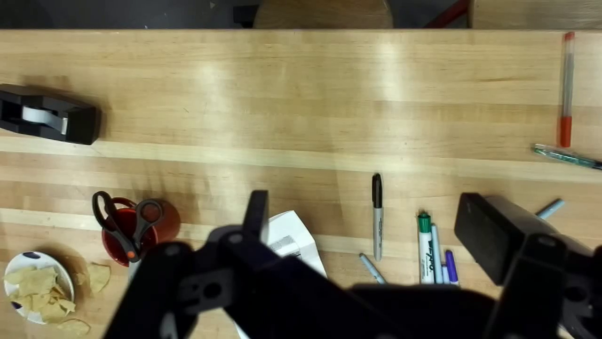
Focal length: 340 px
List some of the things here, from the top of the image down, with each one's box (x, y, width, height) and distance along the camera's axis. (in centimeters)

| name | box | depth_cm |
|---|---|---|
| red pen | [559, 32, 16, 116] | 47.6 |
| black tape dispenser | [0, 84, 101, 61] | 51.9 |
| green pen | [532, 144, 70, 26] | 48.3 |
| black scissors | [92, 191, 72, 71] | 49.0 |
| red mug | [102, 197, 79, 70] | 53.9 |
| white paper | [235, 210, 91, 129] | 43.8 |
| purple marker | [445, 250, 14, 35] | 51.5 |
| white plate | [4, 251, 70, 73] | 60.4 |
| yellow chip | [87, 263, 24, 30] | 61.1 |
| yellow chip | [4, 266, 32, 19] | 60.8 |
| yellow chip | [19, 267, 38, 29] | 60.2 |
| yellow chip | [75, 273, 12, 12] | 61.8 |
| yellow chip | [31, 294, 19, 18] | 59.3 |
| yellow chip | [14, 296, 18, 16] | 59.9 |
| yellow chip | [58, 299, 18, 13] | 60.1 |
| yellow chip | [39, 303, 27, 20] | 59.0 |

